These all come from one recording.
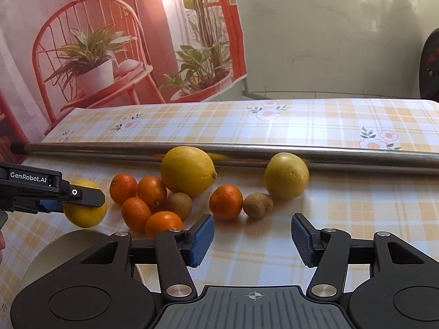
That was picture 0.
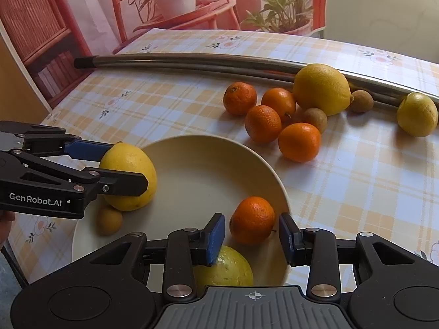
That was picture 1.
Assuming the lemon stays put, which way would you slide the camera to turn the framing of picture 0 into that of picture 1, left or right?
left
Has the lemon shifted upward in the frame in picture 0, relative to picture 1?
no
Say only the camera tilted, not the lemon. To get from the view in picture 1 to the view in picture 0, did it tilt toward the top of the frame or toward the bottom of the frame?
toward the top of the frame
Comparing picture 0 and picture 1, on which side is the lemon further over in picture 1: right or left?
right
